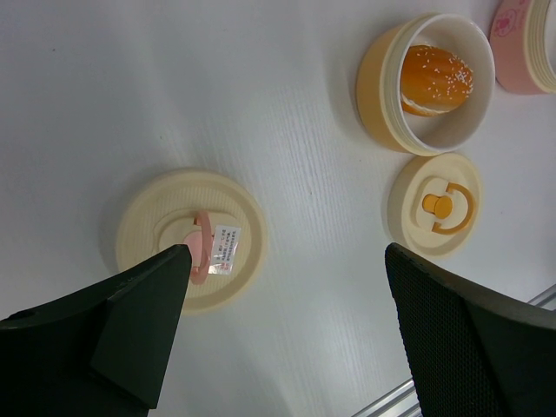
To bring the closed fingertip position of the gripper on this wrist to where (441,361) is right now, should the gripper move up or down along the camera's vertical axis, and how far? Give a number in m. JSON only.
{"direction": "down", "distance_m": 0.024}

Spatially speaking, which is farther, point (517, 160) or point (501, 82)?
point (517, 160)

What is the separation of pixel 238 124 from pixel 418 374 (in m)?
0.213

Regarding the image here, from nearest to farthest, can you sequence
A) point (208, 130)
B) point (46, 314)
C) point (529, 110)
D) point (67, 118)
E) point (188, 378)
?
1. point (46, 314)
2. point (67, 118)
3. point (208, 130)
4. point (188, 378)
5. point (529, 110)

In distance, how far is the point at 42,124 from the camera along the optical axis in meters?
0.217

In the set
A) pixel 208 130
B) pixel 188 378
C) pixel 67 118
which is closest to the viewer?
pixel 67 118

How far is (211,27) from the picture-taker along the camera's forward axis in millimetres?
246

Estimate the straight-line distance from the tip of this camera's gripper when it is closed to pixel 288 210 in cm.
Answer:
15.1

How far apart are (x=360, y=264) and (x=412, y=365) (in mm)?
228

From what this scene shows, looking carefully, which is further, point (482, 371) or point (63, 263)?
point (63, 263)

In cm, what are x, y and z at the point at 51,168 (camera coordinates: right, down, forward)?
(-15.4, -2.7, 22.4)

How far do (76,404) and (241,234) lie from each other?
201 mm

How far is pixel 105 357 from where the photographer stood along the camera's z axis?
82 millimetres

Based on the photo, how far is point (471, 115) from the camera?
30.9 centimetres

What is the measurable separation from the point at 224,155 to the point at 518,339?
23.4 centimetres

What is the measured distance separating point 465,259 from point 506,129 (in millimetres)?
159

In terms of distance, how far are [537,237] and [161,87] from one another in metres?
0.499

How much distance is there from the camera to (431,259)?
36.5cm

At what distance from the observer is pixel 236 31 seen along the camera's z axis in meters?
0.253

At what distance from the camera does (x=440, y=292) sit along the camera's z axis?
0.095m

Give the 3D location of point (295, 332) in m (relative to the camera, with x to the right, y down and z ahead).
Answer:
(0.013, 0.119, 0.328)

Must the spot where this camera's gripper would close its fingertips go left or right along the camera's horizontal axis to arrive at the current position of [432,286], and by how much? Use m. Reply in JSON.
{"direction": "right", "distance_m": 0.043}

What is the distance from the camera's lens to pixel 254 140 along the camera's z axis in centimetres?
27.5

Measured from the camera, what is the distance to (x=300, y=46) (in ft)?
0.901

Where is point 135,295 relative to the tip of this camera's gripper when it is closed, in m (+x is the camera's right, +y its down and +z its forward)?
(-0.043, 0.006, -0.052)

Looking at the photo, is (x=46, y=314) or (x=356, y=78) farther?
(x=356, y=78)

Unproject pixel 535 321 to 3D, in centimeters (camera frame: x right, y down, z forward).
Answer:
(5.0, 2.2, 6.7)
